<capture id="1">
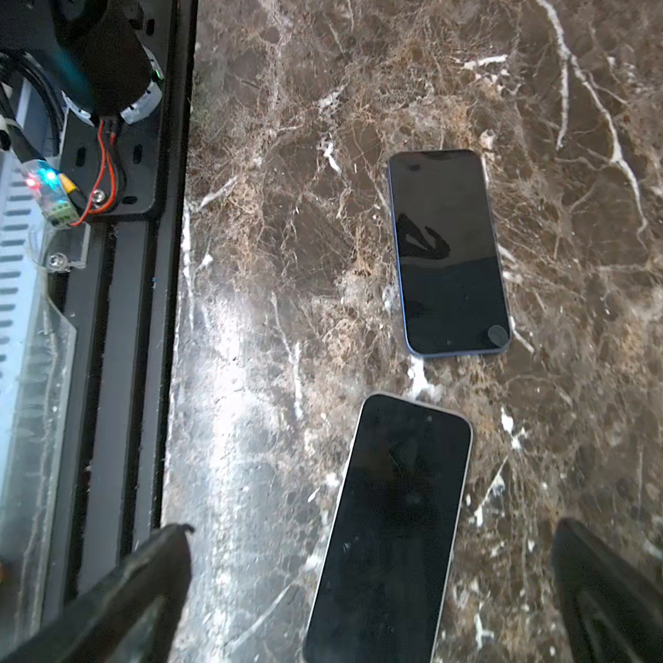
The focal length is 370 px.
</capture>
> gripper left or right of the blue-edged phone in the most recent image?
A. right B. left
B
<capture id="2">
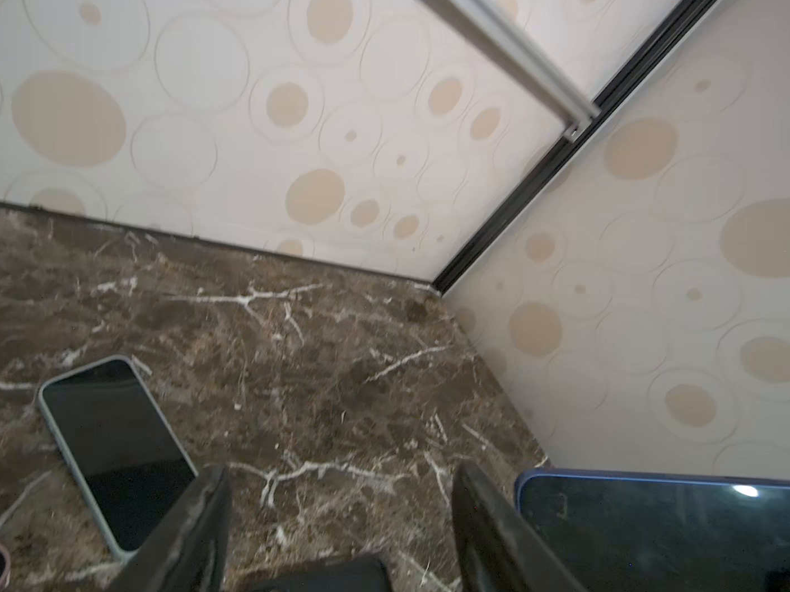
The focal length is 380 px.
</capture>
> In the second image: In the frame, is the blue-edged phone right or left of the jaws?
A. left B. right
B
